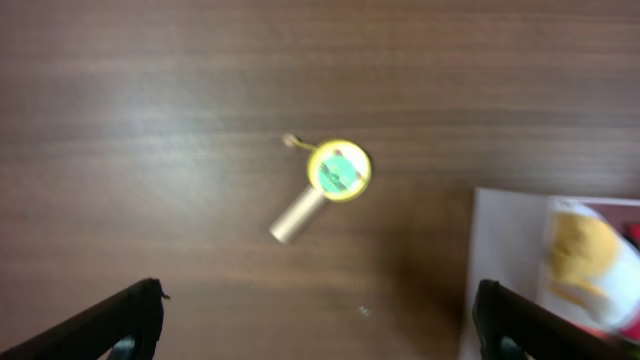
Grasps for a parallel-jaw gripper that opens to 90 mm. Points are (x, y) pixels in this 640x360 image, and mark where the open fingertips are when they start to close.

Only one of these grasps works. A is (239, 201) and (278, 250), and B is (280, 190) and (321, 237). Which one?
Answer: B

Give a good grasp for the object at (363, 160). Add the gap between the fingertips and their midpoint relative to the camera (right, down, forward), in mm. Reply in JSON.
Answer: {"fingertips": [[310, 146], [345, 207]], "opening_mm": 60, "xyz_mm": [5, -3, 279]}

